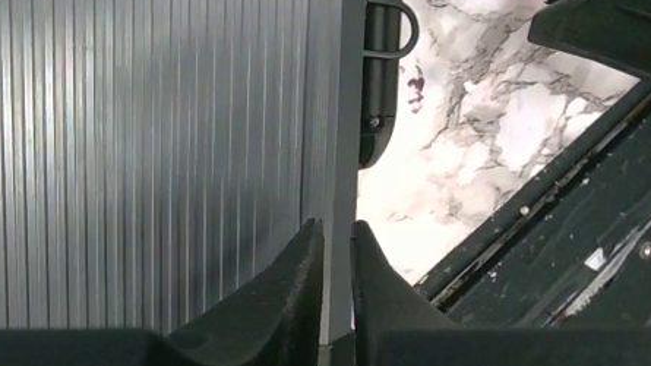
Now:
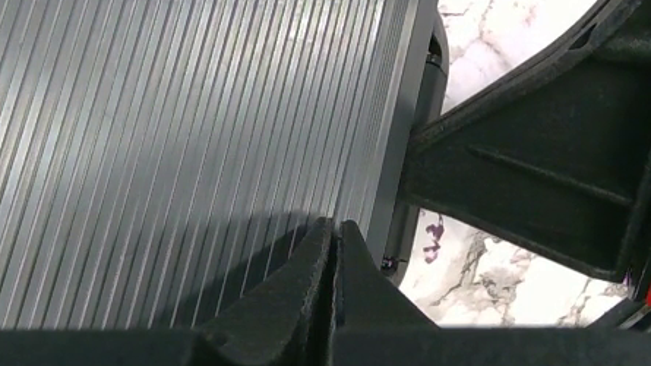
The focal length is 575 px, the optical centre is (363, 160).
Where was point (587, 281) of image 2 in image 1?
[567, 102]
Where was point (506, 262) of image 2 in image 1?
[487, 100]
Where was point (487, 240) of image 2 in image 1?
[467, 83]
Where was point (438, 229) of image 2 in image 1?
[419, 81]
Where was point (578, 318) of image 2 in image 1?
[561, 138]
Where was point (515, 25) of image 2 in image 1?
out of view
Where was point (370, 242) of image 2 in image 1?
[338, 111]
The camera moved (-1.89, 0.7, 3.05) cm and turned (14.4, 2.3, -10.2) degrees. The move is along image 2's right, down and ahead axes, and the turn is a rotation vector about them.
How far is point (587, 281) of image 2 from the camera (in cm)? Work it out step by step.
In image 1: (567, 102)
Lens distortion: small
Corrected for the turn = (567, 102) rotated by (-14.4, -2.3, 10.2) degrees = (538, 282)
Shift in x = 538 - 587 = -49 px
Pixels from centre = 538 - 363 = 175 px
Depth = (focal length × move right - pixels from centre × move ahead) / shift = (575 × (-1.89) - 175 × 3.05) / (-49) = (-1086.75 - 533.75) / (-49) = -1620.5 / (-49) = 33.1 cm
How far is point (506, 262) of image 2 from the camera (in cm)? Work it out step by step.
In image 1: (487, 100)
Lens distortion: small
Corrected for the turn = (487, 100) rotated by (-14.4, -2.3, 10.2) degrees = (460, 266)
Shift in x = 460 - 506 = -46 px
Pixels from centre = 460 - 363 = 97 px
Depth = (focal length × move right - pixels from centre × move ahead) / shift = (575 × (-1.89) - 97 × 3.05) / (-46) = (-1086.75 - 295.85) / (-46) = -1382.6 / (-46) = 30.1 cm
